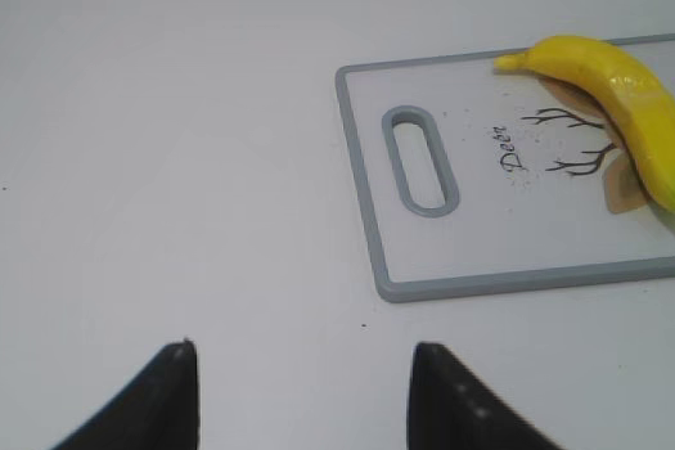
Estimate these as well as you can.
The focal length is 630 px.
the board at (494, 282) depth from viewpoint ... 15.1 inches
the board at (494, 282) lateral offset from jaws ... right 4.7 inches
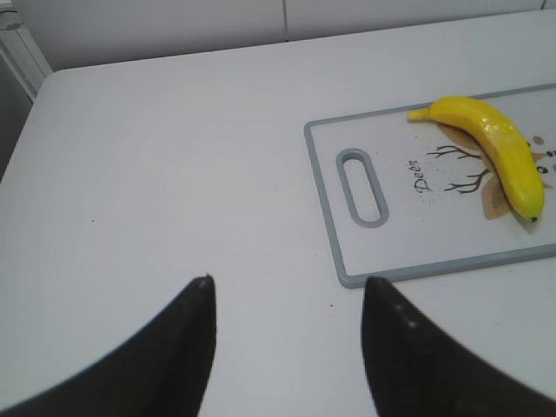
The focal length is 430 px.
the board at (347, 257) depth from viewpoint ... 16.5 inches
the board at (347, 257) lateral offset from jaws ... right 2.5 inches
